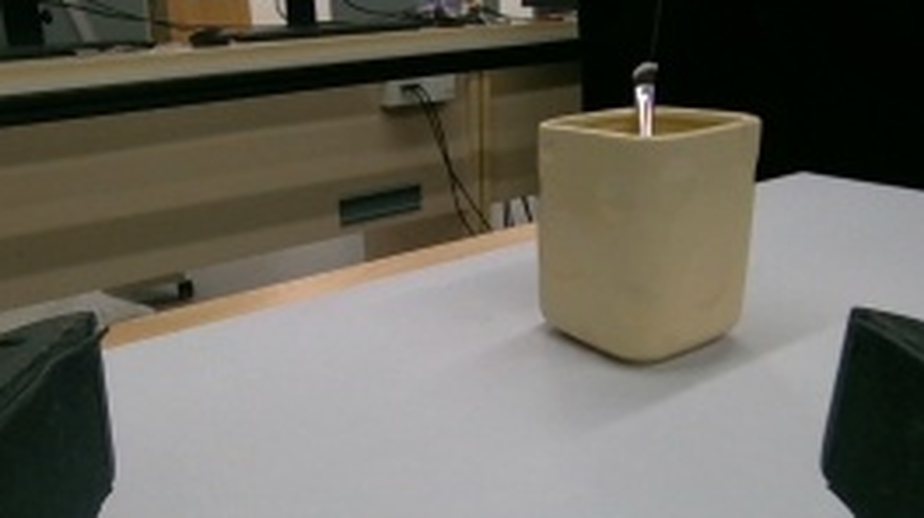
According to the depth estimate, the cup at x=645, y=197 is 32.6 centimetres from the camera.
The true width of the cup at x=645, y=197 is 9.5 centimetres.
